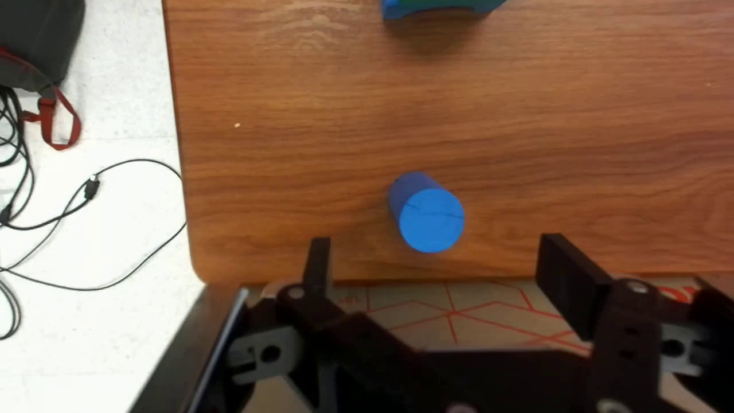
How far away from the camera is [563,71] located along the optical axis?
23.0cm

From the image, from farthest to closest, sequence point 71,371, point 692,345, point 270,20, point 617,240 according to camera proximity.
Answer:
point 71,371
point 617,240
point 270,20
point 692,345

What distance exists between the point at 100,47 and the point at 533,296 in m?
1.020

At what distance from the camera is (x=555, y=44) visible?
0.227 metres

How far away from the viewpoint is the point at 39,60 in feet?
2.731

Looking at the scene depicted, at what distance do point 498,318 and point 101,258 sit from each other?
1.035 metres

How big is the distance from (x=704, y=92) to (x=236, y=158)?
263 mm

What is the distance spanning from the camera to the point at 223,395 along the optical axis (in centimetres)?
9.1

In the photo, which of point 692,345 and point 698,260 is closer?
point 692,345

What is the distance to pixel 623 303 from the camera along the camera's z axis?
0.111 meters

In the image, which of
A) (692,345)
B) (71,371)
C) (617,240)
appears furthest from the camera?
(71,371)

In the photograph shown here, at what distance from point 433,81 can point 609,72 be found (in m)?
0.096

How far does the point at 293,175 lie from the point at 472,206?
0.106 metres

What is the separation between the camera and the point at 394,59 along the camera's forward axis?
0.229 metres

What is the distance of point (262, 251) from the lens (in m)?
0.250

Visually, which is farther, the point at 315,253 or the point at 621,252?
the point at 621,252

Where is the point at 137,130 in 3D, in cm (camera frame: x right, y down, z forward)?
(-51.3, -17.3, 94.2)

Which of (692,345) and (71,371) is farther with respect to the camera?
(71,371)

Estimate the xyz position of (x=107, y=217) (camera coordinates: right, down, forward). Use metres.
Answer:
(-0.603, 0.023, 0.978)

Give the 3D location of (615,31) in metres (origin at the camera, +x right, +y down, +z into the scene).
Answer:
(0.133, -0.095, 0.226)

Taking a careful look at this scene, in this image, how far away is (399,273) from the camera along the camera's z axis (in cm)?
25.4

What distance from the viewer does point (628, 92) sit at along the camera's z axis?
0.232 meters

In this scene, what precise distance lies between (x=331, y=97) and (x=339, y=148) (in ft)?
0.093
